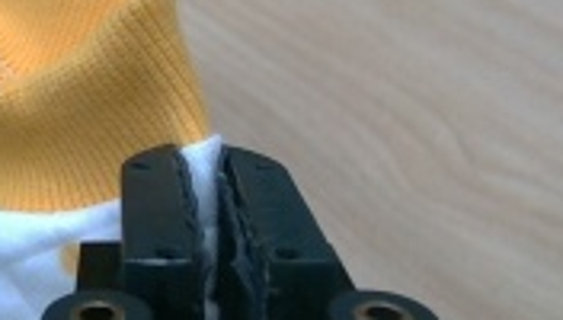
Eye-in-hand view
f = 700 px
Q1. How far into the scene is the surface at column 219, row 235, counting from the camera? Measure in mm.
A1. 107

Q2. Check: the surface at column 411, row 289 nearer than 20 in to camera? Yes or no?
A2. yes

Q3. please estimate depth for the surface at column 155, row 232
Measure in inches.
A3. 3.3

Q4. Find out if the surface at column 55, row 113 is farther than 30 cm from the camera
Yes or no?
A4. no

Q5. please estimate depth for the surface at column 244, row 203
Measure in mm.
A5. 93

